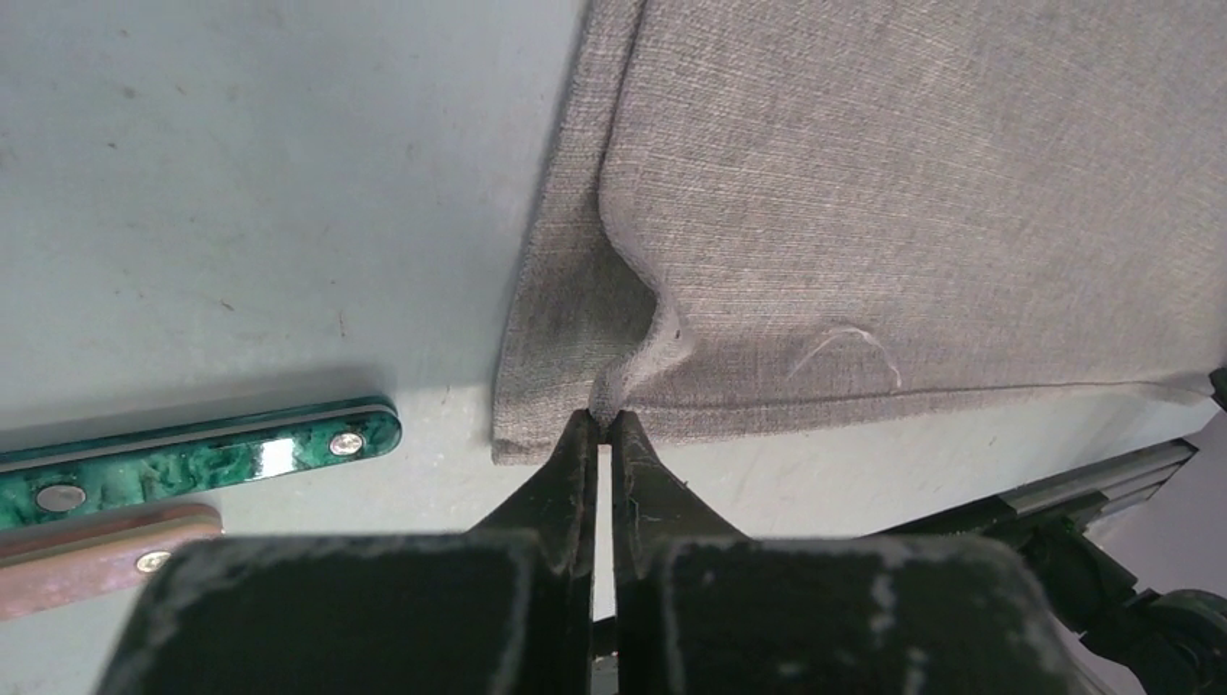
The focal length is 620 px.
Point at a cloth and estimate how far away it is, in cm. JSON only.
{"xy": [883, 210], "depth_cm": 17.9}
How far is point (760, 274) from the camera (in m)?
0.169
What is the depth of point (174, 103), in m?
0.090
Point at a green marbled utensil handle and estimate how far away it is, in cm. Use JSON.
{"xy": [74, 478], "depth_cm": 10.7}
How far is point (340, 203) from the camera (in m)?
0.109
